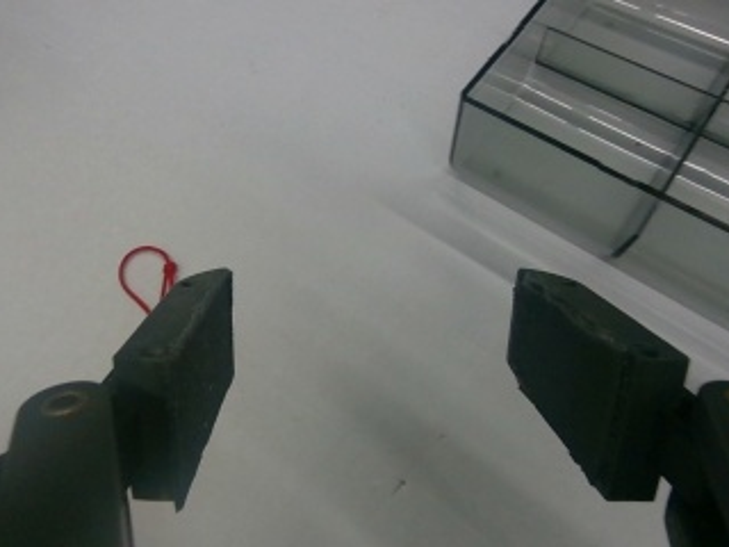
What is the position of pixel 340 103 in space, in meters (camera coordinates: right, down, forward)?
(-0.010, -0.070, 0.202)

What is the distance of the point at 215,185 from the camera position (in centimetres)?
18.8

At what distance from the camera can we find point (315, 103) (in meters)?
0.203

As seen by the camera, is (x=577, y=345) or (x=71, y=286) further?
(x=71, y=286)

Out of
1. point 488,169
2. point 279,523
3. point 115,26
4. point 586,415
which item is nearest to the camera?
point 586,415

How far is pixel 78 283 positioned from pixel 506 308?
150 millimetres

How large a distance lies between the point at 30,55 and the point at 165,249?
131 mm

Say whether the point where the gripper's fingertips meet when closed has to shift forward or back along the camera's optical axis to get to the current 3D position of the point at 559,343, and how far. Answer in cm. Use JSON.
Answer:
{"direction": "back", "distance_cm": 2.7}

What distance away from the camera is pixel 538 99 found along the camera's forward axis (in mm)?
196

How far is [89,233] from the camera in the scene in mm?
180

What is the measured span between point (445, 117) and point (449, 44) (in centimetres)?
4.0

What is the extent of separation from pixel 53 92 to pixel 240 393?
0.535 feet

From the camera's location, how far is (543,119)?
193mm

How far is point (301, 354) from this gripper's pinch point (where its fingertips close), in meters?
0.056

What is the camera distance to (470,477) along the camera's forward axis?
0.146 meters

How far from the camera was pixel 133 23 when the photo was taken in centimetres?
22.5

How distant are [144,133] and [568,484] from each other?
19.8cm

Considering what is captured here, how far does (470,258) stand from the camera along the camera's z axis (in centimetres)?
17.4

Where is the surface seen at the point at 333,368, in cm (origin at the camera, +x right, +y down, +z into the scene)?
(-1.0, 3.0, 15.9)

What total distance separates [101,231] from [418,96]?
0.444 ft

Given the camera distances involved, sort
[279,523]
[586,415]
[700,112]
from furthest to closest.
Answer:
[700,112], [279,523], [586,415]

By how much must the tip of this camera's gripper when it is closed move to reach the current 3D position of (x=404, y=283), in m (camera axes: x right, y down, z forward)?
(0.013, -0.003, 0.058)

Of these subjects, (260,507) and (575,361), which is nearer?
(575,361)

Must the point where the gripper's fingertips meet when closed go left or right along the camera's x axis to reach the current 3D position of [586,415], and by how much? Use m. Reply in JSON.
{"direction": "right", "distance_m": 0.034}

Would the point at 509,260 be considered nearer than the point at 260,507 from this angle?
No

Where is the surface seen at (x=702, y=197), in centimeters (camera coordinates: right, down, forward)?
(11.6, -2.6, 17.9)

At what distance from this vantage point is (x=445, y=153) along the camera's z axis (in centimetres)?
19.2
